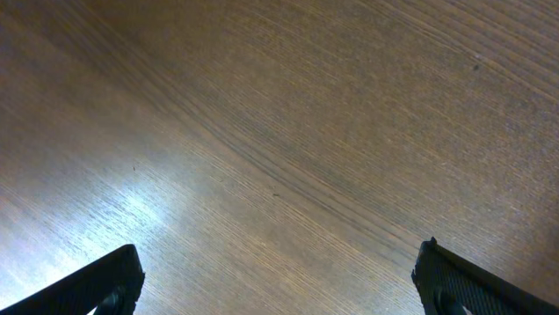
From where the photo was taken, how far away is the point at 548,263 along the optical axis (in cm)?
21.6

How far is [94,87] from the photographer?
306mm

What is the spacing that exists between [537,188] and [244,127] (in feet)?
0.789

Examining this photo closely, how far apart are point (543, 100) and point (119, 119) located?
37.7 centimetres

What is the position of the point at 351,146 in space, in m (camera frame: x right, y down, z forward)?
(0.061, -0.009, 0.245)

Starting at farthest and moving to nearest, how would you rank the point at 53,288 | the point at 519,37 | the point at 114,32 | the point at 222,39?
the point at 114,32
the point at 222,39
the point at 519,37
the point at 53,288

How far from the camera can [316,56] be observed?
0.245 metres

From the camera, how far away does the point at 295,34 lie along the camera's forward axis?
0.248m

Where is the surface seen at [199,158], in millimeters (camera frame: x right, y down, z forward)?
(-78, 1, 282)

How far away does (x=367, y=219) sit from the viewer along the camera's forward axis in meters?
0.247

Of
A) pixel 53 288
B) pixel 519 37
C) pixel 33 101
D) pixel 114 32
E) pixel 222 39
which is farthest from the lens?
pixel 33 101

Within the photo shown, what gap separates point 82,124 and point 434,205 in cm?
36.3

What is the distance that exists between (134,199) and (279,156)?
16.8 cm

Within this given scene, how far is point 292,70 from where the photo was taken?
25.1cm

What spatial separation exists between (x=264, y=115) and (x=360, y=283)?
0.174m

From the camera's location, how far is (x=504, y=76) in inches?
8.36

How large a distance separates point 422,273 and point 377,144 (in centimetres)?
15.9

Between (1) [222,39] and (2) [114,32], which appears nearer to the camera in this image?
(1) [222,39]

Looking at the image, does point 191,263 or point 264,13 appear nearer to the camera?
point 264,13

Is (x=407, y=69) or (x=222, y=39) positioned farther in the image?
(x=222, y=39)

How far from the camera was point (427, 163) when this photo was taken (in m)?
0.231

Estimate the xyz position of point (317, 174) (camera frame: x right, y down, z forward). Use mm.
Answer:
(34, 15, 254)

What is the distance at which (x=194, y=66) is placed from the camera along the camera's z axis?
27.4cm
